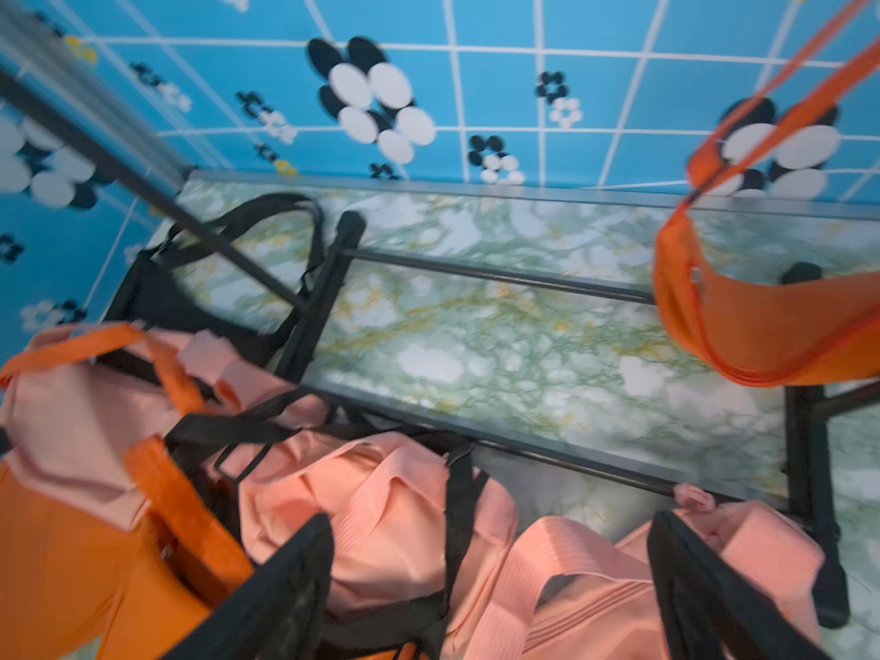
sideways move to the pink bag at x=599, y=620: 9 cm right
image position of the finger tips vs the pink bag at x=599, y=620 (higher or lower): Higher
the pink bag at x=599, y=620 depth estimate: 28 cm
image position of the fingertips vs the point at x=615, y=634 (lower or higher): Higher
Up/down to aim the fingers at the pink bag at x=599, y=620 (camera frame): Down
